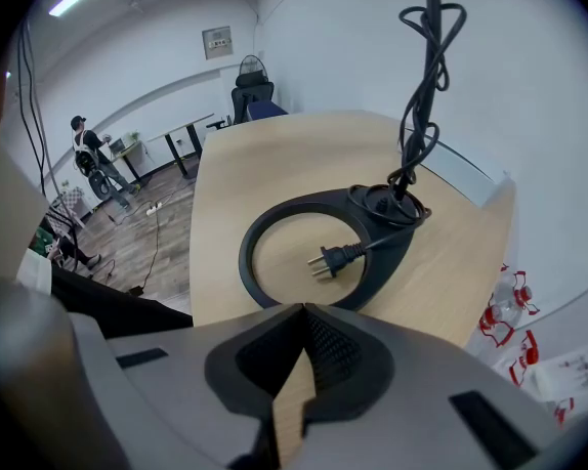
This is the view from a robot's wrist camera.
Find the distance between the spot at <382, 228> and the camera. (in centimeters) 14.3 centimeters
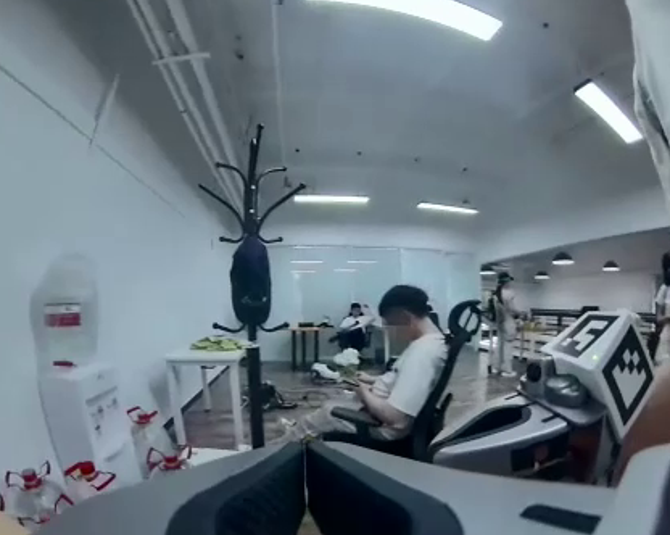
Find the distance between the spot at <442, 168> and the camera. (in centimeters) 456.6 centimeters
